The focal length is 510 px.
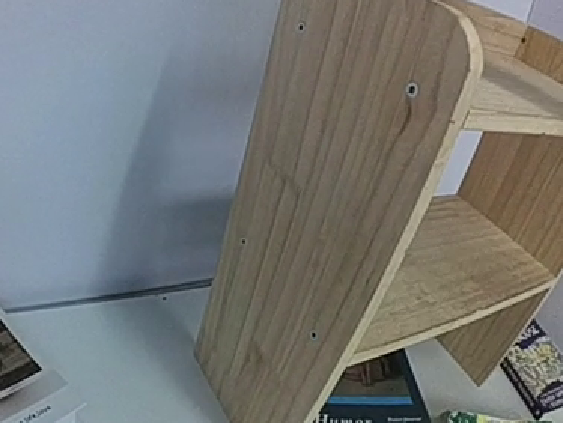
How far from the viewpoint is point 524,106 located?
36.0 cm

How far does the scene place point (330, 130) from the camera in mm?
385

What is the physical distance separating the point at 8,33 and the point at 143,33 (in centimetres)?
14.7

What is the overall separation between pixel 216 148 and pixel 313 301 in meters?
0.305

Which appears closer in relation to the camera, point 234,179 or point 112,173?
point 112,173

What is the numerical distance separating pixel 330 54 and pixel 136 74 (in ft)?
0.857

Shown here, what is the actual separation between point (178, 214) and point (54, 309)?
0.694ft

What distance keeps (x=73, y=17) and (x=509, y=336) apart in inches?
27.21

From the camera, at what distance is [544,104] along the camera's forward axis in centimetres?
39.4

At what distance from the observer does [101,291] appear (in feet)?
2.249

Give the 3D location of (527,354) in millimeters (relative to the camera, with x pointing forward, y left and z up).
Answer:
(778, -420, -233)

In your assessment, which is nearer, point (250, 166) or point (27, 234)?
point (250, 166)

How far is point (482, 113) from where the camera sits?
0.305 meters

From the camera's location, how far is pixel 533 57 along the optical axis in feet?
1.936

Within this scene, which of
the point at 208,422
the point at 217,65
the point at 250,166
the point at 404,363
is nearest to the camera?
the point at 250,166

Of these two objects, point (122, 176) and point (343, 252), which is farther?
point (122, 176)

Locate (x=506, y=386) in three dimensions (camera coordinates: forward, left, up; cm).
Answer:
(73.5, -36.5, -26.9)

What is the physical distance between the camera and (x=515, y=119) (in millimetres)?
325

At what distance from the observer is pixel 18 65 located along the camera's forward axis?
460 mm

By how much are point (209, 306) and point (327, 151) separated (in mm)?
267

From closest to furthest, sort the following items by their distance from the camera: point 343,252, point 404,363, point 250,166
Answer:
point 343,252 → point 250,166 → point 404,363

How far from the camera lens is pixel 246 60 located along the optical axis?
0.610 m

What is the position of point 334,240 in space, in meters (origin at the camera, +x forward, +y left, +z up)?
(0.395, -0.041, -0.022)
